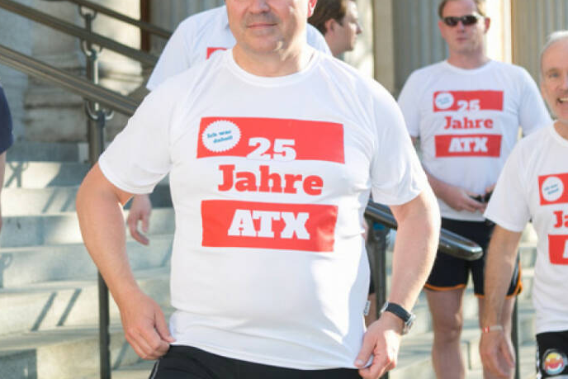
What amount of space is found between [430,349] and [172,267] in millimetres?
4111

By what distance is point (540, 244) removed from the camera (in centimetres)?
451

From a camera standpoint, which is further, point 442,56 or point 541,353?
point 442,56

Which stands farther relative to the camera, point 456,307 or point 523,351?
point 523,351

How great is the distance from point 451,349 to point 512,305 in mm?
427

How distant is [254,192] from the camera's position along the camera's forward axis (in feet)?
9.82

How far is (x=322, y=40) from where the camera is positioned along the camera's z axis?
4305 mm

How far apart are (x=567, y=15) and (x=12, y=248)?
8.34 meters

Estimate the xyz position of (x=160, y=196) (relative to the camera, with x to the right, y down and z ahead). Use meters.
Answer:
(-0.79, 0.04, 7.63)

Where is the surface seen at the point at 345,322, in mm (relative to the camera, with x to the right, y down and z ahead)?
(156, 337, 3061)

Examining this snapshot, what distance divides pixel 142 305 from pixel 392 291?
2.23 ft

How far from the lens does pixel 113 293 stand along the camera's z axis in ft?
9.70

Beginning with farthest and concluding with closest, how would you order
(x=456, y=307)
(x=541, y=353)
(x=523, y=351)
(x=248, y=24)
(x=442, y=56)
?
(x=442, y=56), (x=523, y=351), (x=456, y=307), (x=541, y=353), (x=248, y=24)

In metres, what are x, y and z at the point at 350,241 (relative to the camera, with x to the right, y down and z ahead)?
(0.17, 0.13, 3.10)

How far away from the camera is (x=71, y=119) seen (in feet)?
24.9

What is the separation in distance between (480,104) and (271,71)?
9.44 feet

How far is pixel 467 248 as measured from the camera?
4571 millimetres

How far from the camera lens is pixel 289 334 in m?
2.98

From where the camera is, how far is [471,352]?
7427 millimetres

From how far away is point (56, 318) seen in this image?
5064 millimetres

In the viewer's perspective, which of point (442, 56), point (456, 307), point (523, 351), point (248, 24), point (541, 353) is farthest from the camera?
point (442, 56)

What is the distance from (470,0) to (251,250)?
10.1 ft

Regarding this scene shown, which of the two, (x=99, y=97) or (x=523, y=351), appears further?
(x=523, y=351)
